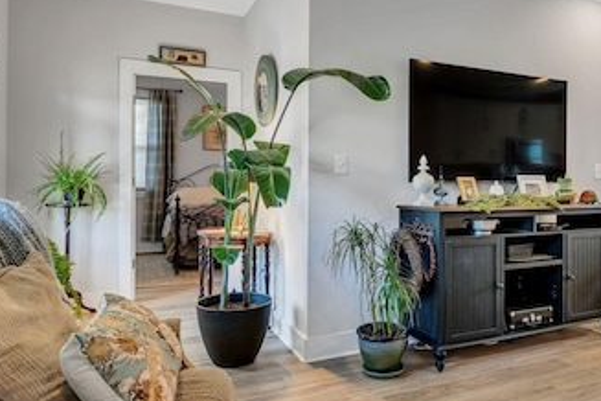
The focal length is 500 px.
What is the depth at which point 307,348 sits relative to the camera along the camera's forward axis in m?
3.13

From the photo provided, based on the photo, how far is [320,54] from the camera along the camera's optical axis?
3066mm

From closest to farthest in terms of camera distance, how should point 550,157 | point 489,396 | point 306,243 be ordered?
point 489,396
point 306,243
point 550,157

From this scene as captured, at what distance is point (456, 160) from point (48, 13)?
135 inches

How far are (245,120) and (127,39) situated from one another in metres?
1.96

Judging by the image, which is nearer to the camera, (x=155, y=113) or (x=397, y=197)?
(x=397, y=197)

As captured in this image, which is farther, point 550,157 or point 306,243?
point 550,157

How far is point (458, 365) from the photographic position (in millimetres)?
2973

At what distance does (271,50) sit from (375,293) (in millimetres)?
1992

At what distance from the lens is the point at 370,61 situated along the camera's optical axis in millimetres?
3178

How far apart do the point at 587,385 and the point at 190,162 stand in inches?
243

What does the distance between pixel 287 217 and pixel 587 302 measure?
2164 millimetres

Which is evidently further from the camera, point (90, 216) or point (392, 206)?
point (90, 216)

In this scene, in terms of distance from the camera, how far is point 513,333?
3078mm

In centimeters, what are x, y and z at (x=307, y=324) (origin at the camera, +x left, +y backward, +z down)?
(-7, -315, 75)

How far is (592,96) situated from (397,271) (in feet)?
7.98

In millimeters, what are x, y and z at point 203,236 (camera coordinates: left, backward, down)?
(665, -3775, 248)

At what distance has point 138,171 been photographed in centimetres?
756

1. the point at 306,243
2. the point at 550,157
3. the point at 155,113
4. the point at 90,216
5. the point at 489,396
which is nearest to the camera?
the point at 489,396

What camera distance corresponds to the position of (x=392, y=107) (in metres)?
3.24

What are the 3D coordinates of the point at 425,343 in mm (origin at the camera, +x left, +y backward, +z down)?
(-780, -3054, 867)

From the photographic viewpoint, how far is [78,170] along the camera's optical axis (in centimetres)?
425

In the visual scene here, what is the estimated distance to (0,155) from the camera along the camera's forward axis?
4.08m
